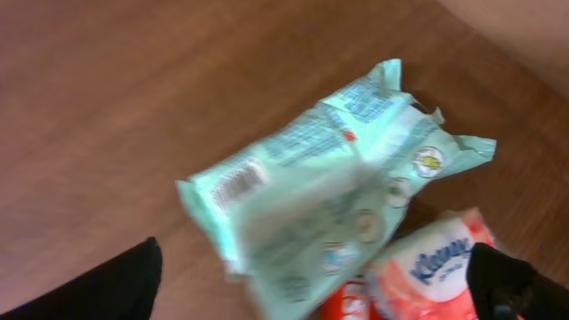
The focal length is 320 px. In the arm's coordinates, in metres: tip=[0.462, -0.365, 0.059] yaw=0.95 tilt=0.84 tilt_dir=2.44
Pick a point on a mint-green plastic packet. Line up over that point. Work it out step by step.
Mint-green plastic packet: pixel (296, 206)
Going straight down, the gripper lands at: (302, 265)
Gap right in the image ≈ -0.005 m
Gap up in the image ≈ 0.024 m
Image right, in the arm's axes = (cos(yaw), sin(yaw)) = (cos(0.95), sin(0.95)) = (0.582, 0.813)
Image up, in the arm's axes = (-sin(yaw), cos(yaw)) = (-0.813, 0.582)
Move = gap right × image right + gap up × image up = -0.005 × (0.582, 0.813) + 0.024 × (-0.813, 0.582) = (-0.022, 0.010) m
Goal = tip + move = (0.462, -0.365) + (-0.022, 0.010) = (0.440, -0.355) m
Distance to move = √((-0.022)² + 0.010²) = 0.024 m
Lined up before moving (within 0.02 m)? 0.024 ≥ 0.02, so no
